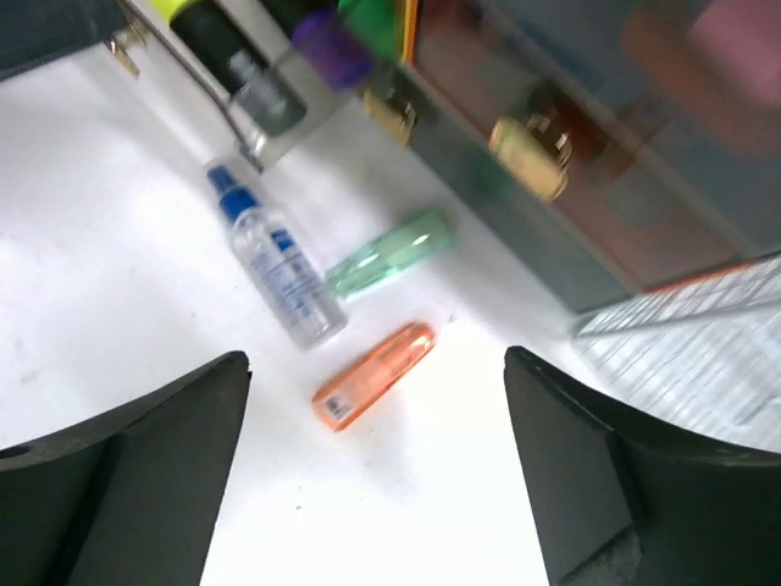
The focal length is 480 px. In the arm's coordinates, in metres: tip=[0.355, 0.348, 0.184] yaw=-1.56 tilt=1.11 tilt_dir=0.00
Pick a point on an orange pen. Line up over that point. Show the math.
Orange pen: pixel (359, 385)
Spot straight below the gripper: (377, 384)
Offset right in the picture: about -0.011 m
Offset up in the picture: about 0.000 m
Picture right, in the arm's axes = (cos(yaw), sin(yaw)) = (cos(-1.56), sin(-1.56)) = (0.011, -1.000)
Picture up, in the arm's axes = (-sin(yaw), cos(yaw)) = (1.000, 0.011)
Move = offset right * picture right + offset up * picture up = -0.011 * (0.011, -1.000) + 0.000 * (1.000, 0.011) = (0.000, 0.011) m
New position = tip + move = (0.355, 0.348) + (0.000, 0.011) = (0.355, 0.359) m
Length of the move = sqrt(0.000^2 + 0.011^2) = 0.011 m
Already lined up (within 0.02 m)? 0.011 < 0.02, so yes
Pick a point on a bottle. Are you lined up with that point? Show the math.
Bottle: pixel (302, 302)
Spot straight below the gripper: (377, 384)
Offset right in the picture: about -0.044 m
Offset up in the picture: about 0.046 m
Picture right, in the arm's axes = (cos(yaw), sin(yaw)) = (cos(-1.56), sin(-1.56)) = (0.011, -1.000)
Picture up, in the arm's axes = (-sin(yaw), cos(yaw)) = (1.000, 0.011)
Move = offset right * picture right + offset up * picture up = -0.044 * (0.011, -1.000) + 0.046 * (1.000, 0.011) = (0.046, 0.045) m
New position = tip + move = (0.355, 0.348) + (0.046, 0.045) = (0.401, 0.393) m
Length of the move = sqrt(0.046^2 + 0.045^2) = 0.064 m
Lined up (within 0.02 m)? 0.064 >= 0.02, so no
